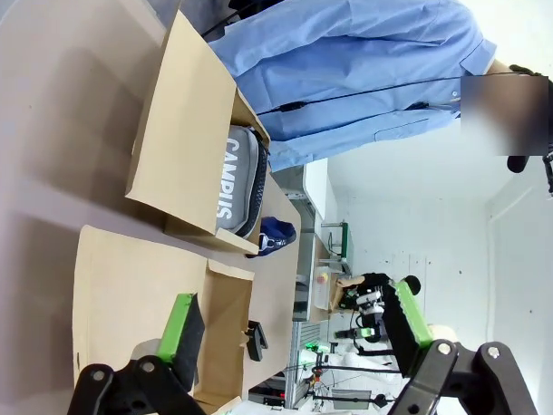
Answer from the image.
Camera distance of the spot at <117, 240> in mm? Leave out the unit.
Answer: 278
depth of the grey zip pencil case at <237, 184>
Give it in mm. Leave out the unit.
Answer: 564
For this photo, is the spot at <536, 207> or the spot at <503, 291> closer to the camera?
Answer: spot at <536, 207>
